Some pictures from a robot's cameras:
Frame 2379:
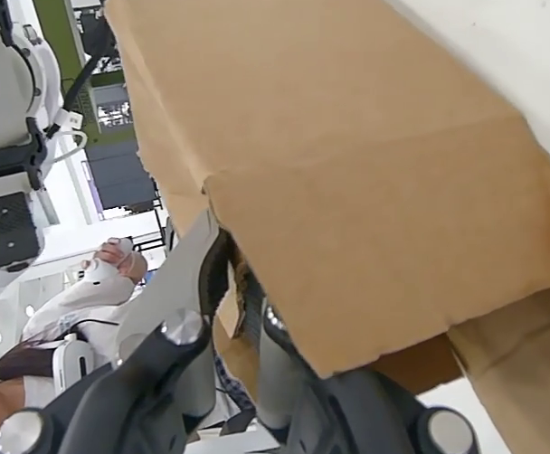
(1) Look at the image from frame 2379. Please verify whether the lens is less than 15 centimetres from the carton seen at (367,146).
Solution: yes
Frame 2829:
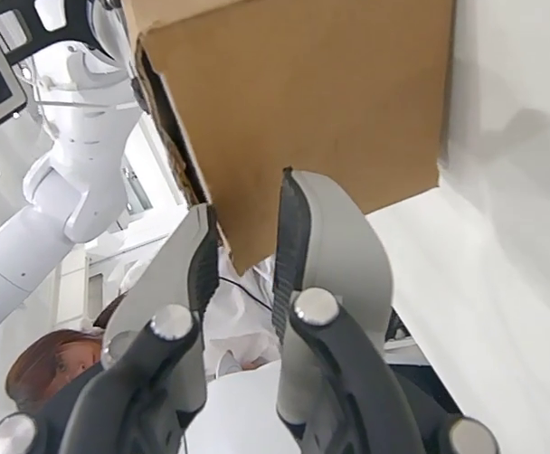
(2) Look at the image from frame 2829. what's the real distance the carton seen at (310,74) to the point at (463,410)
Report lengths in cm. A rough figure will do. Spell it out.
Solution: twenty-two centimetres
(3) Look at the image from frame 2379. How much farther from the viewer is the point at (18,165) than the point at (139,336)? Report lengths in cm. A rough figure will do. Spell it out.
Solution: eleven centimetres
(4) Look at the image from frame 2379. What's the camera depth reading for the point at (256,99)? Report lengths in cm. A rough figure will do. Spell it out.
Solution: nine centimetres
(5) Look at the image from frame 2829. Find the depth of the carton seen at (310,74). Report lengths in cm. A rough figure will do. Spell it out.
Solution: eleven centimetres
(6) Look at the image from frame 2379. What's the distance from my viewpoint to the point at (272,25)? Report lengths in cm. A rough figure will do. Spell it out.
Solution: eleven centimetres
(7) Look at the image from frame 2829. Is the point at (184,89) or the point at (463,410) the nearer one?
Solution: the point at (184,89)
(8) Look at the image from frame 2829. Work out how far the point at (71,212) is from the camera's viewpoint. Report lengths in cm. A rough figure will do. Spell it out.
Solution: fifty-five centimetres
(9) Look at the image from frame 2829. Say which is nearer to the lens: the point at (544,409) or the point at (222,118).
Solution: the point at (222,118)
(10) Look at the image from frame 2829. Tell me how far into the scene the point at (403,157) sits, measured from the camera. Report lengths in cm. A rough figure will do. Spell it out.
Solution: fourteen centimetres
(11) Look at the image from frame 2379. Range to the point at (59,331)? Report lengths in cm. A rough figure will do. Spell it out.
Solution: ninety-one centimetres
